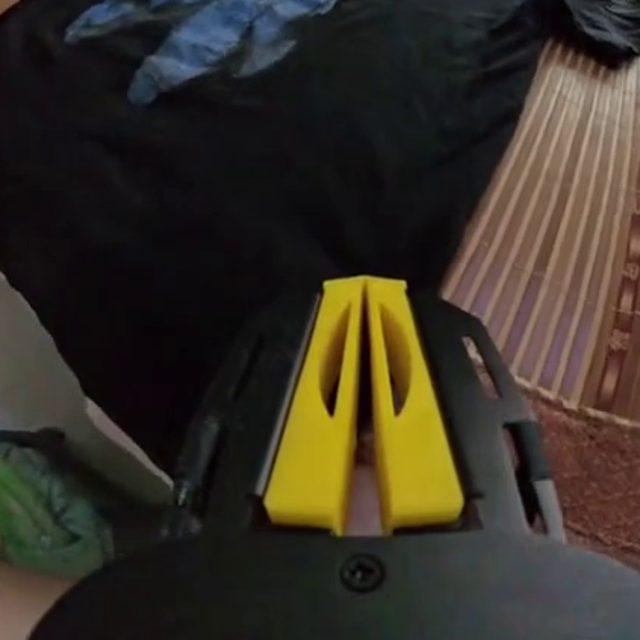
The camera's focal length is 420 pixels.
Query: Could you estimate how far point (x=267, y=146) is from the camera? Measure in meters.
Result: 0.306 m
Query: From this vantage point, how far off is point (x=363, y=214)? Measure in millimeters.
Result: 274 mm
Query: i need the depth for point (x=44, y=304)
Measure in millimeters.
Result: 321 mm
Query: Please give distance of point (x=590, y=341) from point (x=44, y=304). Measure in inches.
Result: 15.9 in
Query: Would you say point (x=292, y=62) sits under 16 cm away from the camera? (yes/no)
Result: no
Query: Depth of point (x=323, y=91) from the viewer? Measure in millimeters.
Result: 330 mm
